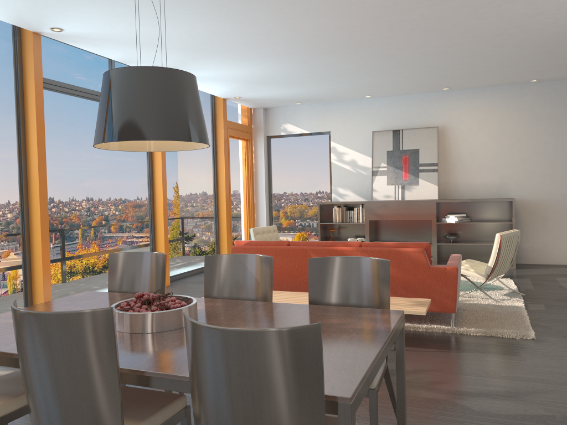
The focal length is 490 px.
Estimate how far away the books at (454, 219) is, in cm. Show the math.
Edge pixels: (441, 219), (471, 219)
Physical size ≈ 51.5 cm
Size in the image = 471 - 441 = 30 px
Distance = focal length · physical size / size in the image = 490 · 51.5 / 30 = 841.2 cm
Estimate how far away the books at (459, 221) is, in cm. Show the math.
Edge pixels: (441, 220), (471, 220)
Physical size ≈ 51.6 cm
Size in the image = 471 - 441 = 30 px
Distance = focal length · physical size / size in the image = 490 · 51.6 / 30 = 842.8 cm
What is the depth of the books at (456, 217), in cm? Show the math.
Edge pixels: (445, 217), (466, 217)
Physical size ≈ 36.7 cm
Size in the image = 466 - 445 = 21 px
Distance = focal length · physical size / size in the image = 490 · 36.7 / 21 = 856.3 cm
